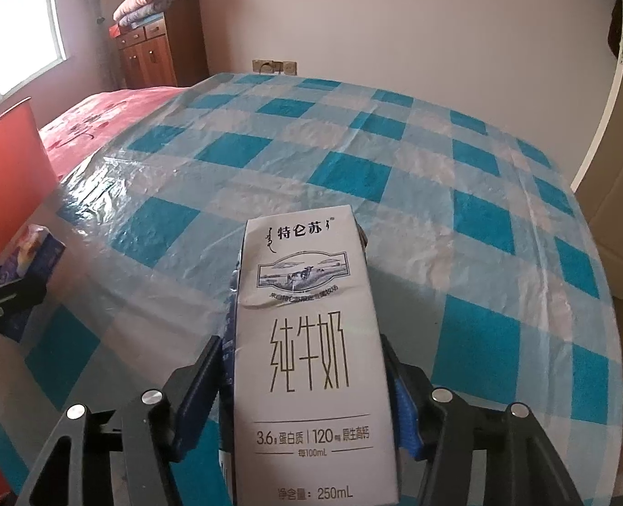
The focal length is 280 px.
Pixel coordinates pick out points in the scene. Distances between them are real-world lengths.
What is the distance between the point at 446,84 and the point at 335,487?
1.449m

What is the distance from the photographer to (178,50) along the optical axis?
139.3 centimetres

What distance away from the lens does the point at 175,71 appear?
1483 millimetres

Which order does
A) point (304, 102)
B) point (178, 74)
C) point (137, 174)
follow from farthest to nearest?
point (178, 74), point (304, 102), point (137, 174)

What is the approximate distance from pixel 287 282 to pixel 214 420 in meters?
0.071

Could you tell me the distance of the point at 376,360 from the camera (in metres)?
0.088

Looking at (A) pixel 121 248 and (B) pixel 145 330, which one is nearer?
(B) pixel 145 330

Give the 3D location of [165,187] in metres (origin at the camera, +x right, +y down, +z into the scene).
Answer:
(-0.120, -0.055, 0.206)

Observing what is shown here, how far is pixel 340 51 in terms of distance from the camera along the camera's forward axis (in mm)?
1190

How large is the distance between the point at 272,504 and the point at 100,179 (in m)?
0.301

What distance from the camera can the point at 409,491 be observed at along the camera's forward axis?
0.274 feet

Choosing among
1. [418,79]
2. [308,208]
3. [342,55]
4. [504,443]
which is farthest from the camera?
[342,55]

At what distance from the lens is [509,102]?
0.907 metres

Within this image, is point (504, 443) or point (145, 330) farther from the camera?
point (145, 330)

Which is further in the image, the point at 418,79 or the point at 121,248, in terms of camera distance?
the point at 418,79

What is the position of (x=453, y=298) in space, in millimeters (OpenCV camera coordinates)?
(83, 25, 148)

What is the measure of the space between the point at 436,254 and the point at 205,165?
0.643ft

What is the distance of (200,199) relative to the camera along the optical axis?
0.642ft

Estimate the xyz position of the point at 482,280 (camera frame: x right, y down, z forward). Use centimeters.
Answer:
(11.0, 1.6, 15.6)

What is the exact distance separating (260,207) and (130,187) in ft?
0.424

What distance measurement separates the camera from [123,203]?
0.640ft

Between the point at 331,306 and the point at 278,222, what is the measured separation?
5.3cm

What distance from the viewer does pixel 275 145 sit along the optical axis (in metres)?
0.244
